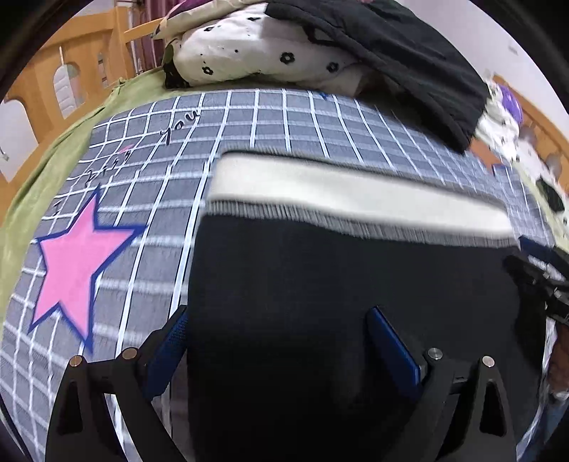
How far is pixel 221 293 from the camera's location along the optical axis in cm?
9.8

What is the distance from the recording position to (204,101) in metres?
0.264

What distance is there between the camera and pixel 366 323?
96mm

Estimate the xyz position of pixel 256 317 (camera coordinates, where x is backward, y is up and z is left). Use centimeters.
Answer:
(-9.4, -3.2, 1.1)

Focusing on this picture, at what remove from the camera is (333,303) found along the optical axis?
0.323ft

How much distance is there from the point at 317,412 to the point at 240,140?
267 mm

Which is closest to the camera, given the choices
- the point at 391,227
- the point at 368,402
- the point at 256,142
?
the point at 368,402

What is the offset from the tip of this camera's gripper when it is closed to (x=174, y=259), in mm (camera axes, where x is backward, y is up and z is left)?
(-20, 25, 79)

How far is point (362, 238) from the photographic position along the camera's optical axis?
0.368 feet

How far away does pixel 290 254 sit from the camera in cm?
10.6

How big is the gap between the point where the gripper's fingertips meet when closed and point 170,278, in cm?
8.1

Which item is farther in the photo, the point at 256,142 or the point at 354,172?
the point at 256,142

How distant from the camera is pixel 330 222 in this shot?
0.114 m

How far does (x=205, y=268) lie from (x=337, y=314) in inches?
2.66

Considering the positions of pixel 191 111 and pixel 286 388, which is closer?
pixel 286 388

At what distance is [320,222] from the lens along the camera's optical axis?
113mm

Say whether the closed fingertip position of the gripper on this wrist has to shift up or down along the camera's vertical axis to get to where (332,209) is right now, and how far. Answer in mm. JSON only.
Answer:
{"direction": "up", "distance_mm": 55}

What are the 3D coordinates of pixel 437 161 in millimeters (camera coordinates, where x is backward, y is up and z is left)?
(-261, 136, -248)

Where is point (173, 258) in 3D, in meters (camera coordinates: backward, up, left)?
(-0.151, -0.008, 0.081)

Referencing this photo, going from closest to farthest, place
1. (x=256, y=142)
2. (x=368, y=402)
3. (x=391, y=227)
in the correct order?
(x=368, y=402), (x=391, y=227), (x=256, y=142)

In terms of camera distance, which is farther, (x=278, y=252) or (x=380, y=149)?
(x=380, y=149)

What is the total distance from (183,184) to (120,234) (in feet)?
0.256

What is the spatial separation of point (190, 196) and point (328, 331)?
0.532 ft

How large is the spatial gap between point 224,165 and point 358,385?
0.458ft

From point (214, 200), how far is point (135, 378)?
96 mm

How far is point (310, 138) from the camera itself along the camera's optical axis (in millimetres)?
248

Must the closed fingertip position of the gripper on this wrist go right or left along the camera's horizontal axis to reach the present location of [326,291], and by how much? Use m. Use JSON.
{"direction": "right", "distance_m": 0.022}
